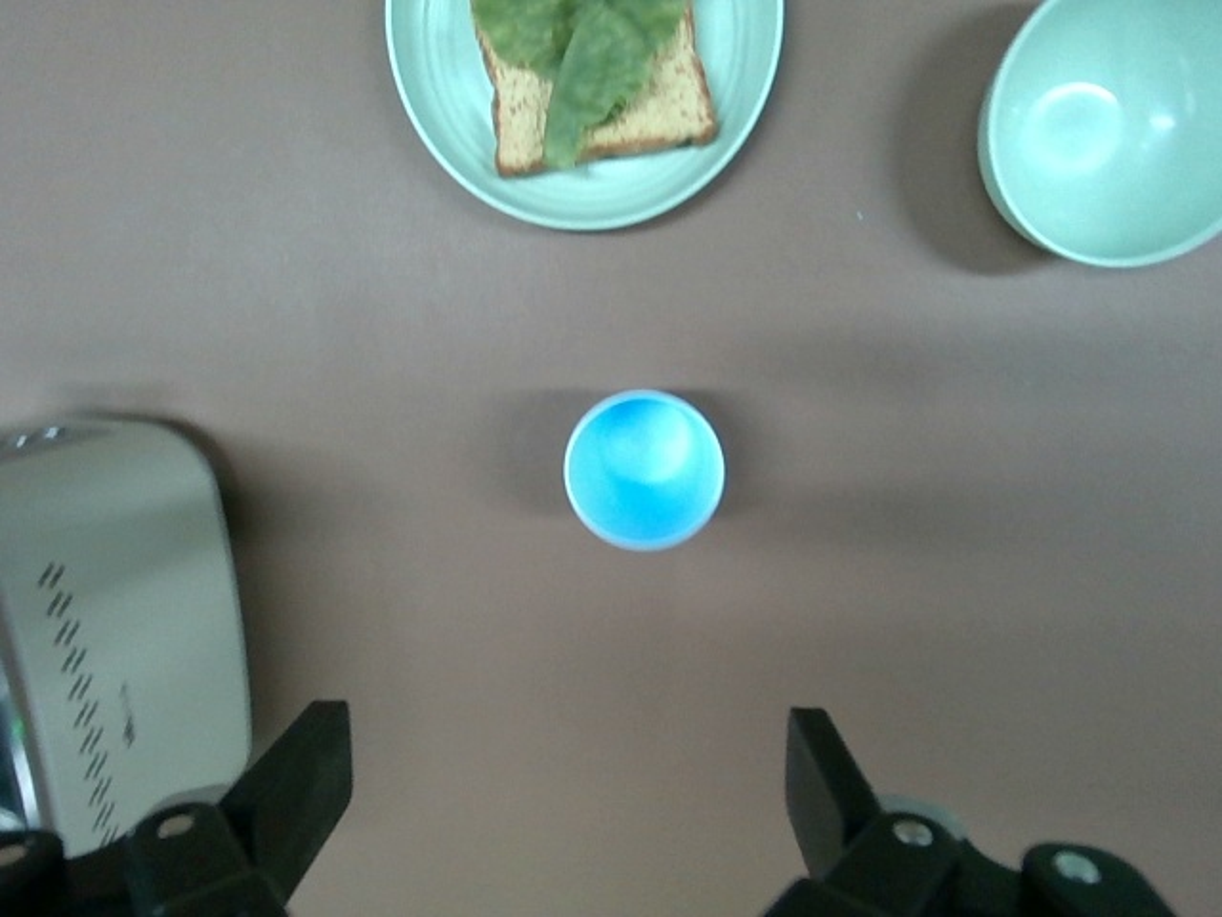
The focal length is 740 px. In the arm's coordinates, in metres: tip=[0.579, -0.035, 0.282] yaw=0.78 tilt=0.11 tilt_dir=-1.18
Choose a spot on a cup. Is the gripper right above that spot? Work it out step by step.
Cup: pixel (642, 457)
Where the gripper would land: (618, 487)
Error right in the image ≈ 0.013 m
Error up in the image ≈ 0.015 m
Image right, in the arm's axes = (cos(yaw), sin(yaw)) = (cos(0.78), sin(0.78)) = (0.711, 0.703)
Image up, in the arm's axes = (-sin(yaw), cos(yaw)) = (-0.703, 0.711)
Move = error right × image right + error up × image up = 0.013 × (0.711, 0.703) + 0.015 × (-0.703, 0.711) = (-0.001, 0.020) m
New position = tip + move = (0.579, -0.035) + (-0.001, 0.020) = (0.578, -0.015) m
Length of the move = √((-0.001)² + 0.020²) = 0.02002 m
Lined up (within 0.02 m)? 0.02002 ≥ 0.02, so no
